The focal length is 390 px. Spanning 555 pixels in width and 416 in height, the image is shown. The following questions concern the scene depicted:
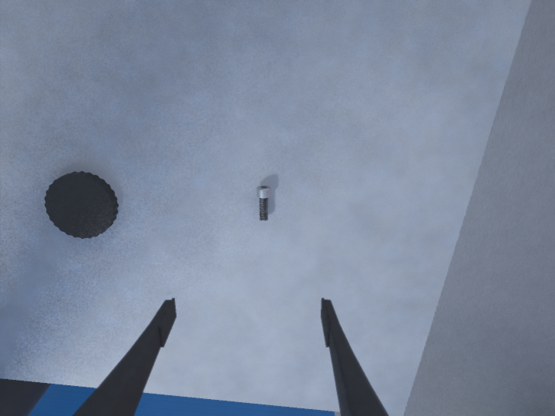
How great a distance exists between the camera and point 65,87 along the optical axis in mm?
313

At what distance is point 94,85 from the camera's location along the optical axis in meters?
0.312

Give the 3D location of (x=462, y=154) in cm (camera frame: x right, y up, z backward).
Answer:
(15.8, 4.6, -33.2)

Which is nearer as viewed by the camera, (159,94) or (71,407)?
(159,94)

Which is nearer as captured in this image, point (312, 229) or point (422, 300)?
point (312, 229)

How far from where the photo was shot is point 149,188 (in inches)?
13.42

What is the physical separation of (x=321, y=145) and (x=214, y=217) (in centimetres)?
11.4

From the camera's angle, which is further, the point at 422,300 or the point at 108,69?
the point at 422,300

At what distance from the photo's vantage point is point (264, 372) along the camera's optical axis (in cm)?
40.7

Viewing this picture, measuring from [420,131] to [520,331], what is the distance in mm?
1395

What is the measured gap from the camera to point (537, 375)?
1.453 metres

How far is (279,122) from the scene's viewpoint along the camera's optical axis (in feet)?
1.058

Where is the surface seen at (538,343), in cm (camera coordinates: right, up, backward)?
(94.3, -49.2, -140.6)

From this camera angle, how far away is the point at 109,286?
14.69 inches

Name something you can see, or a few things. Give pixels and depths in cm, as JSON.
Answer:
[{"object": "bolt", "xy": [264, 201], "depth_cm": 33.4}, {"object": "cap", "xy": [81, 204], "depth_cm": 33.3}]

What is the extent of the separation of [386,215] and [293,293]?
11.5 centimetres

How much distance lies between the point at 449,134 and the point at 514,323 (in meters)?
1.346

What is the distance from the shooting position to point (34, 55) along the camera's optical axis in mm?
305
